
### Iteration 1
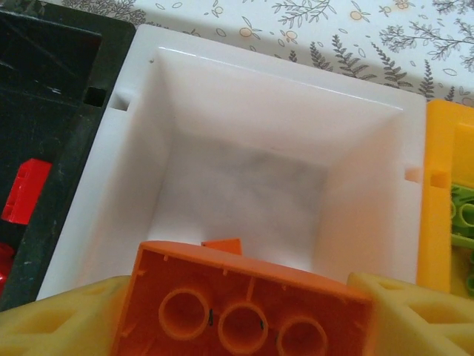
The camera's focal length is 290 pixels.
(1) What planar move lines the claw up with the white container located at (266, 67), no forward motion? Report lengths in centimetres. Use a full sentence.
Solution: Aligning the claw with the white container located at (266, 67) in the end effector's frame takes 1.0 centimetres right and 6.3 centimetres up.
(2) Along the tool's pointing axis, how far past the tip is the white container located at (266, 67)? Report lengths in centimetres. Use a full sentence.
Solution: To be level with the white container located at (266, 67), the gripper must still advance 5.2 centimetres.

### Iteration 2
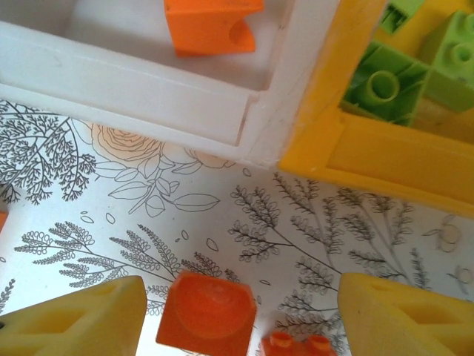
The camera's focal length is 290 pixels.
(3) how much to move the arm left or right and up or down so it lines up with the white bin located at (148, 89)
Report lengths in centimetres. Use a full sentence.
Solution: To center the white bin located at (148, 89) on the tool axis, the gripper moves 3.2 centimetres left and 5.8 centimetres up.
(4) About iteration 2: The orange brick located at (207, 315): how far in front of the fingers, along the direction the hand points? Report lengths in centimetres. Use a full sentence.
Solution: The orange brick located at (207, 315) lies ahead of the gripper tips, along the gripper axis, by 0.5 centimetres.
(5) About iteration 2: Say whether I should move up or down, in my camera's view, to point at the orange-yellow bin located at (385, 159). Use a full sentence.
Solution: Per the wrist feed, pointing the jaws at the orange-yellow bin located at (385, 159) needs a move up.
